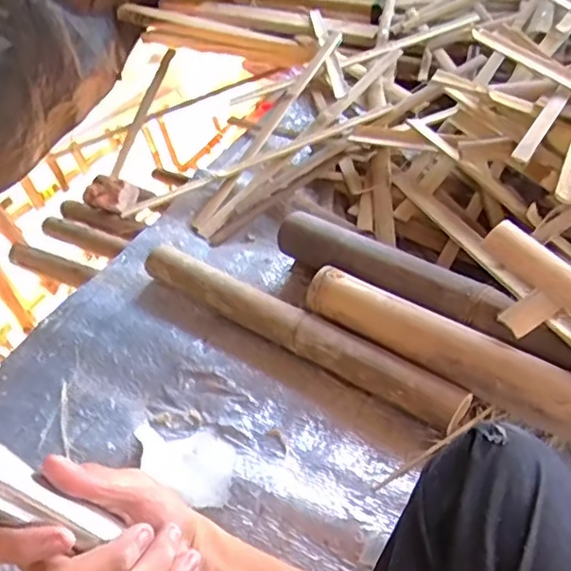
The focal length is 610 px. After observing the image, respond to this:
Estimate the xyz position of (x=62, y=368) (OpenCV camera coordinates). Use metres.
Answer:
(-0.304, 0.113, 0.849)

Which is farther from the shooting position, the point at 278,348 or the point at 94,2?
the point at 94,2

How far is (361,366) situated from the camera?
732 millimetres

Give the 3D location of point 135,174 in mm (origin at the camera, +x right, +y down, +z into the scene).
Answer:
(-455, -338, 1869)

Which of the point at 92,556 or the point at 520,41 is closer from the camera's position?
the point at 92,556

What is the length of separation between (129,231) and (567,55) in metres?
0.788

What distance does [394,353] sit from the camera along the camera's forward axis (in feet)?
2.447

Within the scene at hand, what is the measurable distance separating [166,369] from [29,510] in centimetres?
49.0

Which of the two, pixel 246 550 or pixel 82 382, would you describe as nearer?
pixel 246 550

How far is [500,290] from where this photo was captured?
0.741 metres

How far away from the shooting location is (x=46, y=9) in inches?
46.02

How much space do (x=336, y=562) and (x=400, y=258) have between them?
0.384 meters

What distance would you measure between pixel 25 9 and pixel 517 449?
43.16 inches

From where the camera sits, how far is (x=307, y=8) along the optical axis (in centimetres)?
136.1

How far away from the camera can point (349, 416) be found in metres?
0.745

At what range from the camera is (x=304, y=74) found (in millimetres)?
1145

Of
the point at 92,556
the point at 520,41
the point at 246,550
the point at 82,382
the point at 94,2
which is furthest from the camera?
the point at 94,2

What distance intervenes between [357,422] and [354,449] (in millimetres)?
40

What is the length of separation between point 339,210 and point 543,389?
0.464 m

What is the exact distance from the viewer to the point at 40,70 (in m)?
1.205

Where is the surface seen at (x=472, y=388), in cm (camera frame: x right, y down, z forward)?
(21.2, 11.6, 68.3)

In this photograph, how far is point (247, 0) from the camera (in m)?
1.503

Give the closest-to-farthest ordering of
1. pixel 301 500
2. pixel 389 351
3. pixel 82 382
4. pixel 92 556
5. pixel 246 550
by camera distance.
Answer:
pixel 92 556
pixel 246 550
pixel 301 500
pixel 389 351
pixel 82 382
